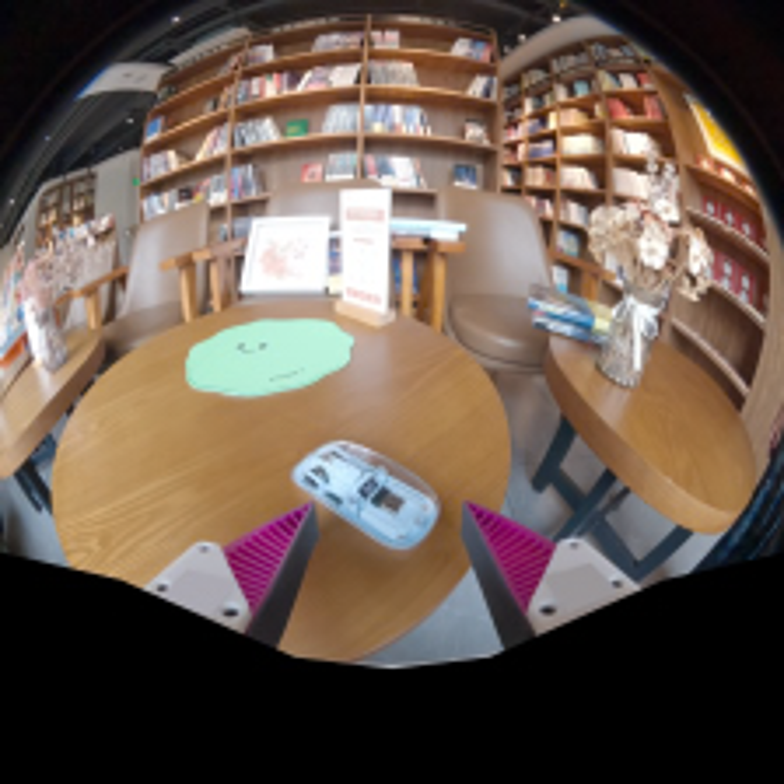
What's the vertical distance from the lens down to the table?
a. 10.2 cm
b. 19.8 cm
b. 19.8 cm
